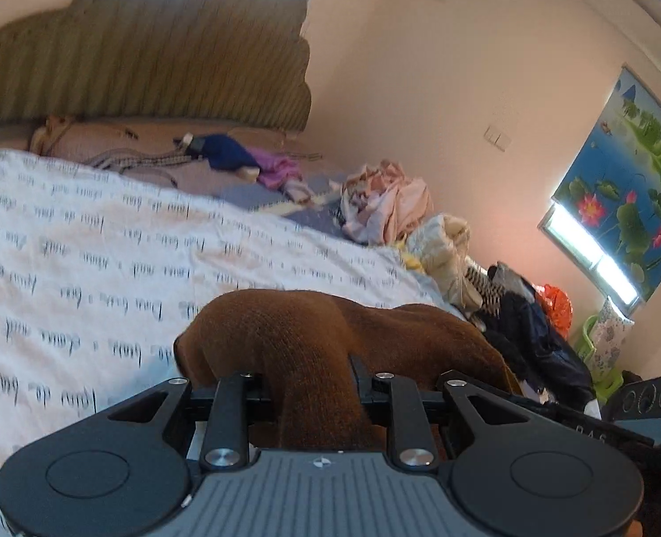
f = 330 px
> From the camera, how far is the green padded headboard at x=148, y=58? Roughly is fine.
80 cm
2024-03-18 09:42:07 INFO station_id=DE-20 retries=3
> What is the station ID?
The station ID is DE-20.
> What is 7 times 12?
84
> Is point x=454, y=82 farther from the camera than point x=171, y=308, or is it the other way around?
point x=454, y=82
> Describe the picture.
A gripper holds up a brown cloth in front of a bed with a white printed sheet, with clothes piled beyond it and a floral blind on the right.
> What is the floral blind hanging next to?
The floral blind hangs on the wall next to a white light switch.
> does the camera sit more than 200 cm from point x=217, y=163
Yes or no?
no
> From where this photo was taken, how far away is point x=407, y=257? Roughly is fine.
86 cm
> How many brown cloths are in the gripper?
Just one
